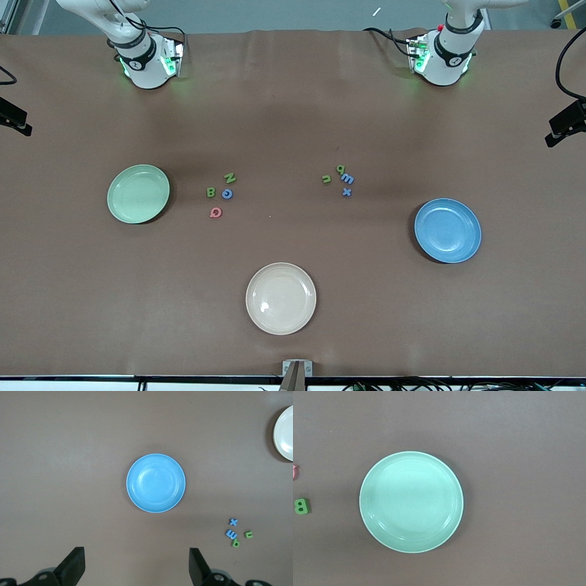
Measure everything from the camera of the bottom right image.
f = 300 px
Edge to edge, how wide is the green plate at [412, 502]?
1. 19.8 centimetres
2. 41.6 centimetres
1
